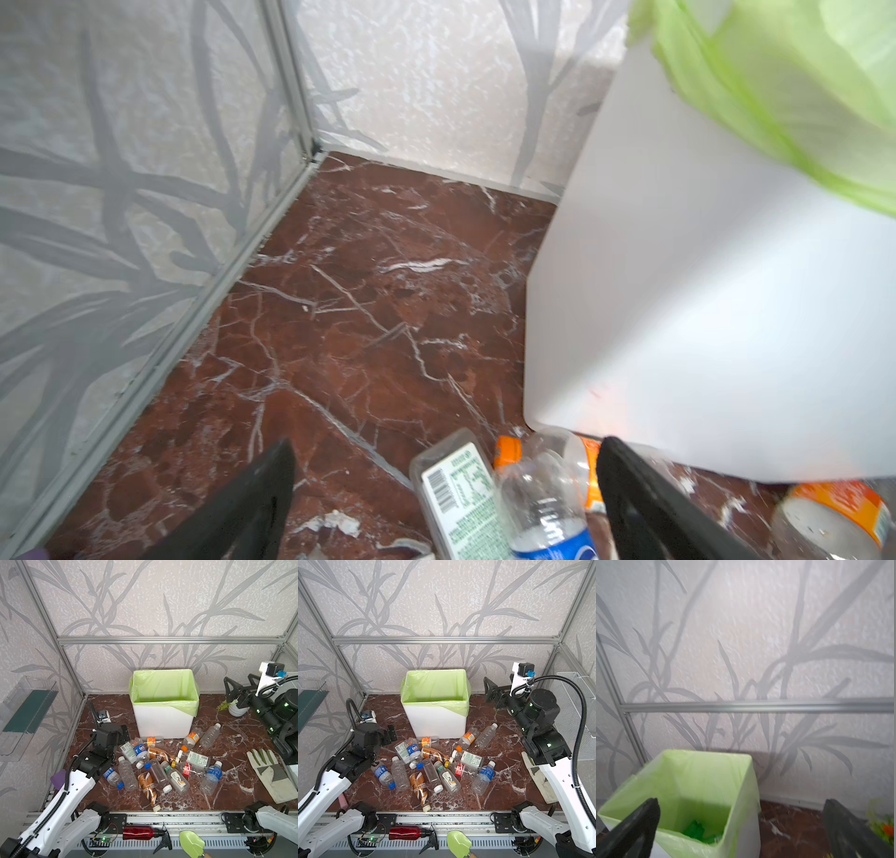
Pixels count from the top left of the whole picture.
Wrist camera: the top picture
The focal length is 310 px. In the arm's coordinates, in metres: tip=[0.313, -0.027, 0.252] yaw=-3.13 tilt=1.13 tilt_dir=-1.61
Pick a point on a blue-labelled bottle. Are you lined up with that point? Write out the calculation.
Blue-labelled bottle: at (542, 505)
Where the gripper would land, going straight down: (414, 514)
Offset right in the image: about 0.084 m
Offset up in the image: about 0.000 m
Image right, in the arm's axes = (cos(yaw), sin(yaw)) = (cos(-3.13), sin(-3.13)) = (-1.000, -0.012)
Image up, in the arm's axes = (-sin(yaw), cos(yaw)) = (0.012, -1.000)
Move = offset right * image right + offset up * image up = 0.084 * (-1.000, -0.012) + 0.000 * (0.012, -1.000) = (-0.084, -0.001) m
Goal = tip + move = (0.313, -0.027) + (-0.084, -0.001) = (0.229, -0.028) m
Length of the move = sqrt((-0.084)^2 + (-0.001)^2) = 0.084 m
Lined up (within 0.02 m)? 0.084 >= 0.02, so no
